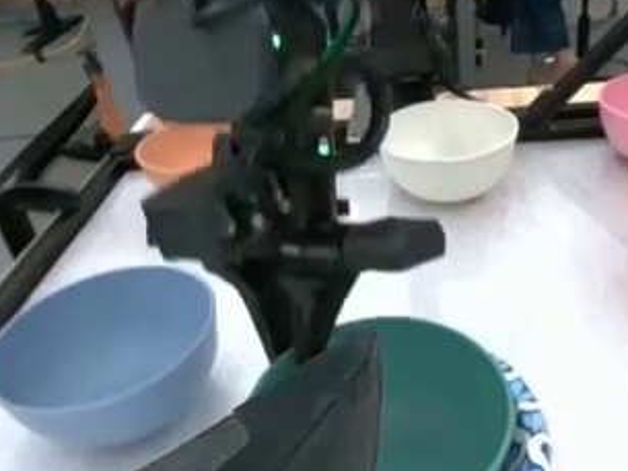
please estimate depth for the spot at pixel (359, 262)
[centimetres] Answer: 33.2
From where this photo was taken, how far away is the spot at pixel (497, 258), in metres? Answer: 0.599
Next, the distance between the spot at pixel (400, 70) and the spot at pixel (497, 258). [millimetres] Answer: 245
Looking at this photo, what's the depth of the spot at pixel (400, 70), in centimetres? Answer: 72.1
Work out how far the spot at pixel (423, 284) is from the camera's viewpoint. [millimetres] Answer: 584
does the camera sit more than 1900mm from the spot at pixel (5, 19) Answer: Yes.
